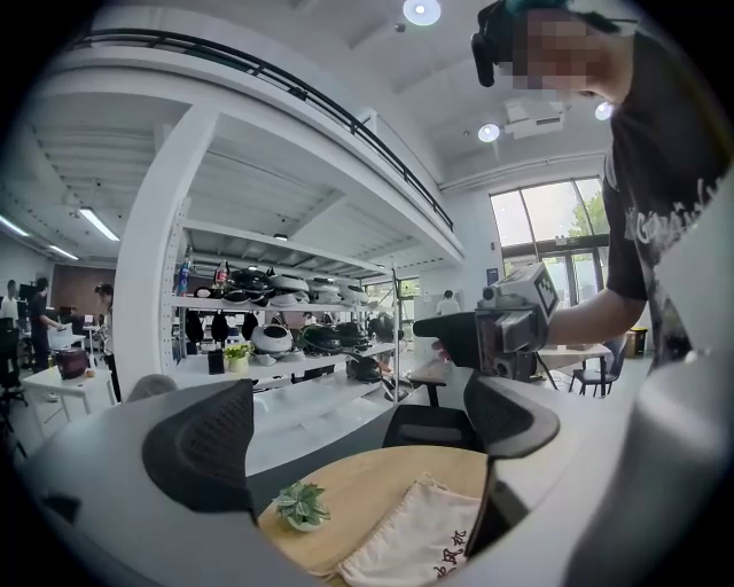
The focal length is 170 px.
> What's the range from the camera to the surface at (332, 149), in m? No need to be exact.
Maybe 1.25 m.
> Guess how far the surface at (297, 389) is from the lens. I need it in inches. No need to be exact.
60 in from the camera.
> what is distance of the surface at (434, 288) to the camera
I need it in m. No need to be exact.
Depth: 4.83 m.
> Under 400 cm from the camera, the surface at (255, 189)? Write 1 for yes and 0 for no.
1
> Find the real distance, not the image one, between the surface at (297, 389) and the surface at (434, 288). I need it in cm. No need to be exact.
Just about 434 cm.
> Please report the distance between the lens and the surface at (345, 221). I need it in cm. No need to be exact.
272 cm or so.
